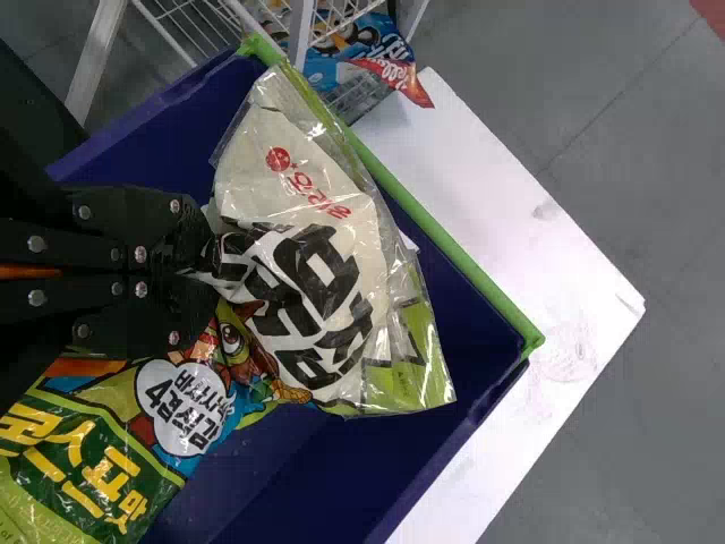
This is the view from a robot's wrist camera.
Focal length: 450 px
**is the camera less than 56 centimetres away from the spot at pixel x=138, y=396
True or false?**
True

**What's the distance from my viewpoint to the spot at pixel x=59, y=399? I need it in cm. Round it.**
Roughly 41 centimetres

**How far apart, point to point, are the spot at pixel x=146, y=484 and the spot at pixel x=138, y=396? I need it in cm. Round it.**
Roughly 8 centimetres

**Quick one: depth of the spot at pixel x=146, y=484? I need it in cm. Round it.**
Roughly 40 centimetres

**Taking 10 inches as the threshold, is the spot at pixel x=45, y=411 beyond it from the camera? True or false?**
True

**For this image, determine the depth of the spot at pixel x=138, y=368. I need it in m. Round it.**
Roughly 0.42 metres

